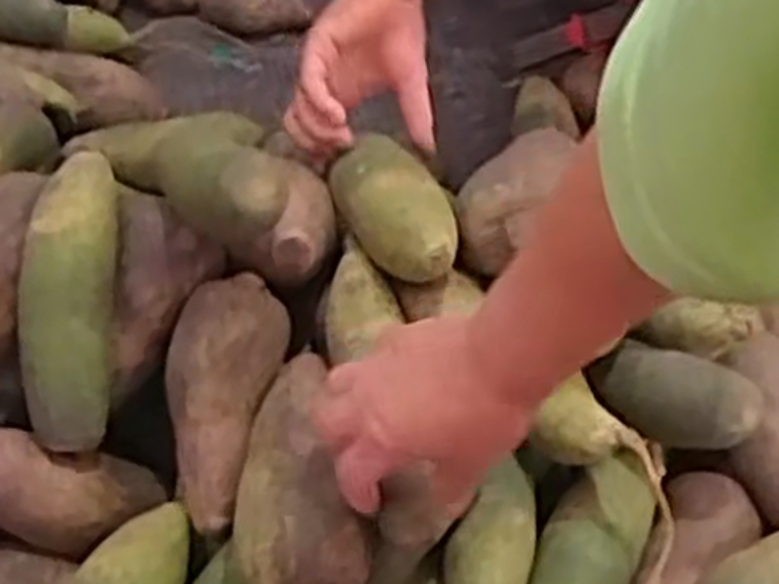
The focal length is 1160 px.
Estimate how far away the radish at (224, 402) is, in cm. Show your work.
Endpoints: (260, 277), (184, 506)
True size ≈ 14.5 cm
Size in pixels = √((260 − 184)² + (506 − 277)²) = 241 px
Distance = focal length × true size ÷ size in pixels = 1160 × 14.5 ÷ 241 = 69.8 cm
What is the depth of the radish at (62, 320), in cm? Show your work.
Endpoints: (75, 152), (58, 453)
True size ≈ 17.6 cm
Size in pixels = √((75 − 58)² + (453 − 152)²) = 301 px
Distance = focal length × true size ÷ size in pixels = 1160 × 17.6 ÷ 301 = 67.8 cm
